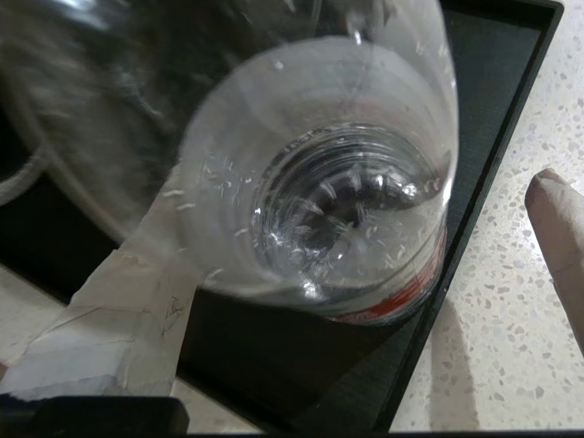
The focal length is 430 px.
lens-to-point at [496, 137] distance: 8 in
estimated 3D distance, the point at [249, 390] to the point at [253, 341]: 1 in
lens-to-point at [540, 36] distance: 8 in
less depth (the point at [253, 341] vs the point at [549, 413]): the point at [549, 413]
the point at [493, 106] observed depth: 8 in
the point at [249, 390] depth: 8 in
